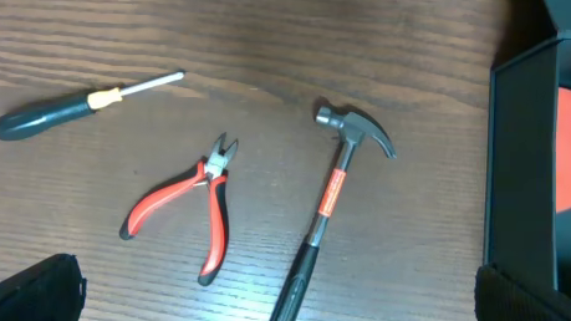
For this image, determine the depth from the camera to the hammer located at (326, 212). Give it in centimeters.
30.3 centimeters
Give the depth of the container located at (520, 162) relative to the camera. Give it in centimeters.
26.9 centimeters
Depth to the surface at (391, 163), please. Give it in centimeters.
31.4 centimeters
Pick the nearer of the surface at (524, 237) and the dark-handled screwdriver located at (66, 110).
the surface at (524, 237)
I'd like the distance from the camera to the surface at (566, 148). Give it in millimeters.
303 millimeters
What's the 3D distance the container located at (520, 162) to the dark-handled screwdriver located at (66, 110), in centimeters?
32.7 centimeters
